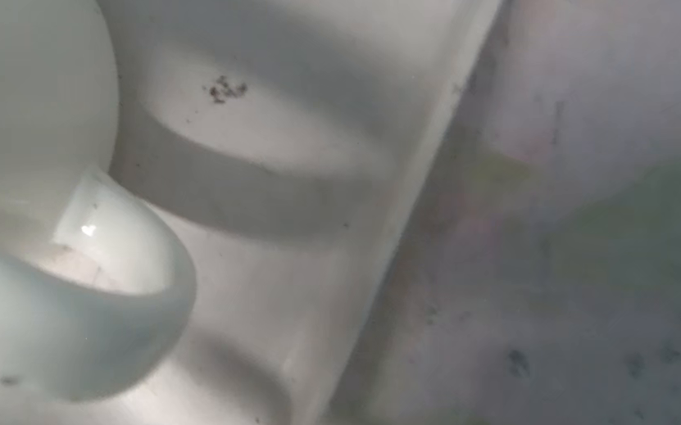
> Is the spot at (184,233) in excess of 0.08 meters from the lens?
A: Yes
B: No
A
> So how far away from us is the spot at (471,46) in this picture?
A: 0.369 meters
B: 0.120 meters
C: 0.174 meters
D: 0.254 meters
B
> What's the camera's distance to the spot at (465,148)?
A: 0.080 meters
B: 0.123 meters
B
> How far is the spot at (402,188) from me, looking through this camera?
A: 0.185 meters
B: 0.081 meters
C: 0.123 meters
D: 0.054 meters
C
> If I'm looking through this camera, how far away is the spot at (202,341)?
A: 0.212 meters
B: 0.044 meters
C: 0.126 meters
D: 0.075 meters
C
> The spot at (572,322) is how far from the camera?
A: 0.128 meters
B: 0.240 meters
A
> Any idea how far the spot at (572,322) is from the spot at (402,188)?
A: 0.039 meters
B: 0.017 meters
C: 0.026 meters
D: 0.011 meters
A
